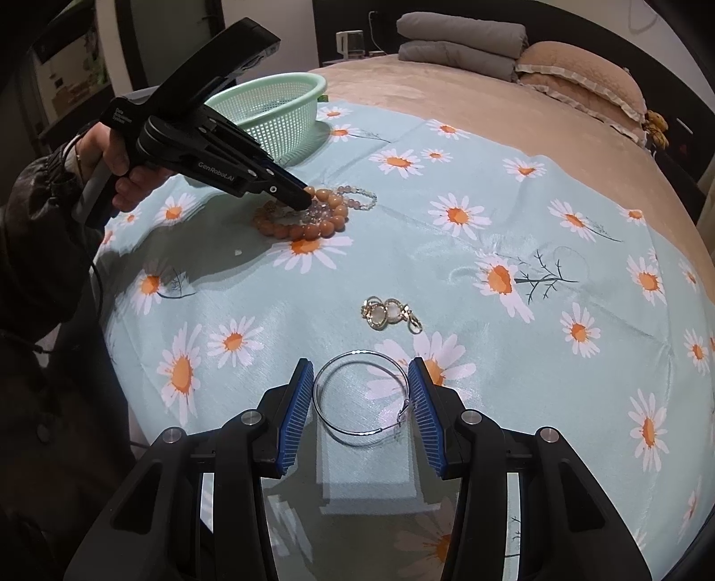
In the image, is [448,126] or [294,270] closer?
[294,270]

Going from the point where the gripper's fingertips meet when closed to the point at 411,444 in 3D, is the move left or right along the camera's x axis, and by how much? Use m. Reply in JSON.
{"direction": "right", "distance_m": 0.026}

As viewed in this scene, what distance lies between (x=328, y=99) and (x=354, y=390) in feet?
1.701

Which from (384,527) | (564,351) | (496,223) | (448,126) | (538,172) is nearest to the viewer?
(384,527)

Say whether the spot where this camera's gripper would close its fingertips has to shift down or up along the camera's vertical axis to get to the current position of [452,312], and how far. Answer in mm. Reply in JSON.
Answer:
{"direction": "up", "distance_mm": 27}

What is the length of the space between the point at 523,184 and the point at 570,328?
17.4 cm

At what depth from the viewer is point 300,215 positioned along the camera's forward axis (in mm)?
215

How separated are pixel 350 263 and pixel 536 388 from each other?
14.8 cm

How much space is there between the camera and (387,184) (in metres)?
0.249

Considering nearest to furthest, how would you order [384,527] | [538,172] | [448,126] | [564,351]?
[384,527] → [564,351] → [538,172] → [448,126]

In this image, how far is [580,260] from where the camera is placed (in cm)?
17.4

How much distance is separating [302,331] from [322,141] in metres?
0.267

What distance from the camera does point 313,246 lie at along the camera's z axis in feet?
0.666

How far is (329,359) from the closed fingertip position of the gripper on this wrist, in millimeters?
25

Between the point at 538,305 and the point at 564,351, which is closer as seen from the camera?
the point at 564,351

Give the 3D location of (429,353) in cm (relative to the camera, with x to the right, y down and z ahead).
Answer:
(4.1, 3.1, 14.7)

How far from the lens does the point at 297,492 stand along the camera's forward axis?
108mm

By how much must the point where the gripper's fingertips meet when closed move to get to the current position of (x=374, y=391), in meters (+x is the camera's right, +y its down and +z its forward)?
(0.009, 0.012, 0.007)

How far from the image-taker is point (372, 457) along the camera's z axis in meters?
0.117

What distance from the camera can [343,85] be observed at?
540 mm

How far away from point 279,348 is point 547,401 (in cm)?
16.1

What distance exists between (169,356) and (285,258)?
4.53 inches

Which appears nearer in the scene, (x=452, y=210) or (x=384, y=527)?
(x=384, y=527)

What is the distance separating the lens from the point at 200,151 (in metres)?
0.122

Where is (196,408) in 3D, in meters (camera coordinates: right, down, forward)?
(-0.099, 0.069, 0.140)

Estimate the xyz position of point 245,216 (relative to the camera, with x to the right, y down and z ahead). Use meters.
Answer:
(-0.101, -0.074, 0.229)

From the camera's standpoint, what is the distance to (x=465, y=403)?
12.9 centimetres
